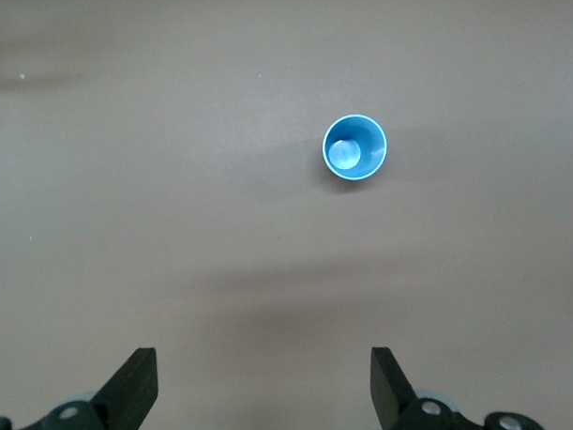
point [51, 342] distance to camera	0.59 m.
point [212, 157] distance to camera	0.55 m.
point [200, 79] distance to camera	0.54 m.
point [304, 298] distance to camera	0.57 m.
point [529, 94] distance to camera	0.53 m.
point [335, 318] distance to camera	0.57 m.
